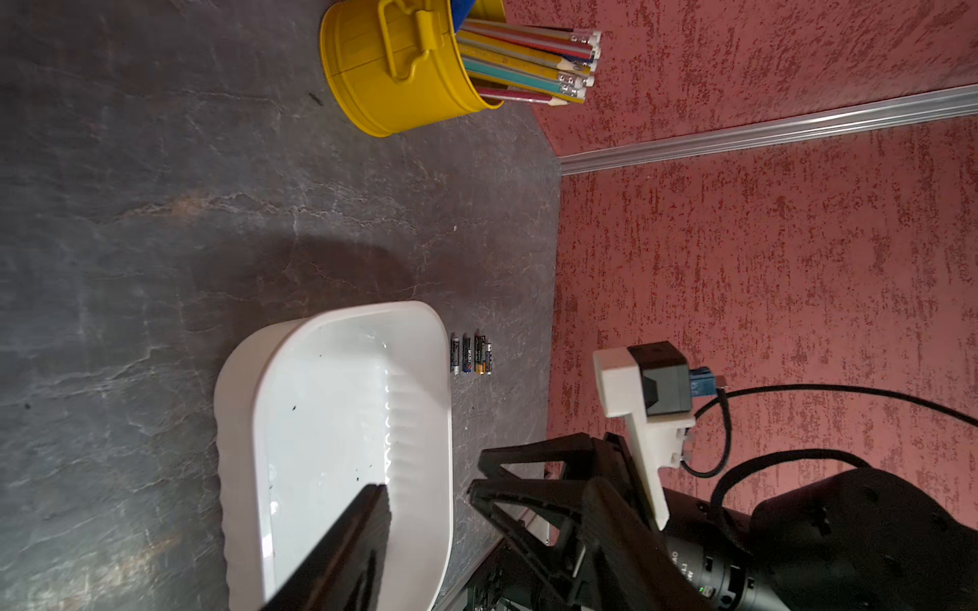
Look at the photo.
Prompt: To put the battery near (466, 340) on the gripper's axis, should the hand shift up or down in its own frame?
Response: down

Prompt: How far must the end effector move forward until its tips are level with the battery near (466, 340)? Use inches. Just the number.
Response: 12.6

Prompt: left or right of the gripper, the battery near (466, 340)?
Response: left

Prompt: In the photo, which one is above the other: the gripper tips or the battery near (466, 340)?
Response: the battery near (466, 340)

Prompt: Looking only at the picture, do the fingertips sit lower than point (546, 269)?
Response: yes

